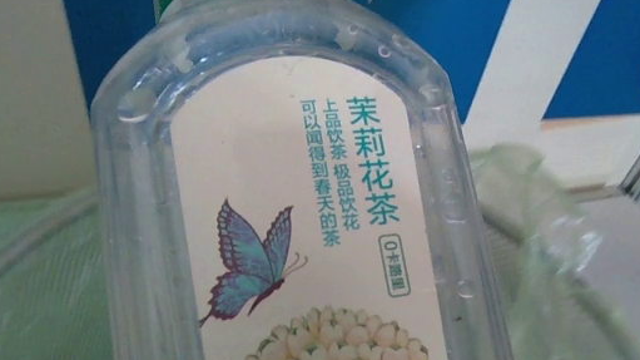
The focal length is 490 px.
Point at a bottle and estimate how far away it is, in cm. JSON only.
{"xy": [311, 340], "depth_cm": 6.1}
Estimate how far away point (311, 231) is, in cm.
6.5
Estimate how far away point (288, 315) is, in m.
0.06
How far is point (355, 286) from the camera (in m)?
0.06
